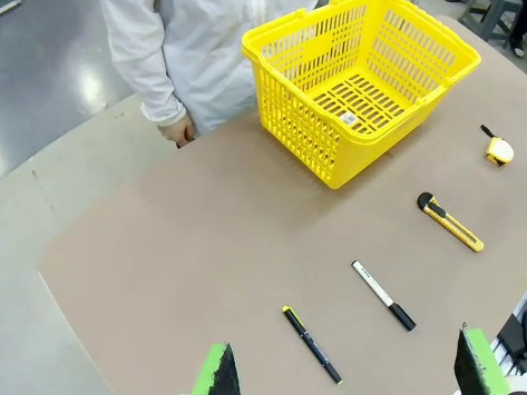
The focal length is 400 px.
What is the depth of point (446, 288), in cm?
63.1
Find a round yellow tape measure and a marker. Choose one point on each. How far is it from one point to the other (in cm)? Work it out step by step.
Round yellow tape measure: pixel (499, 151), depth ≈ 76.5 cm
Marker: pixel (390, 304), depth ≈ 59.4 cm
Difference across the image ≈ 37.8 cm
Depth difference = 76.5 − 59.4 = 17.1 cm
Straight-line distance = √(difference across the image² + depth difference²) = √(37.8² + 17.1²) = 41.5 cm
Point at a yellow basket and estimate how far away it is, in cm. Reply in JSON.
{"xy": [351, 72], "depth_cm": 80.8}
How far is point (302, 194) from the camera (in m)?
0.661
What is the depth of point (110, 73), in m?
1.884
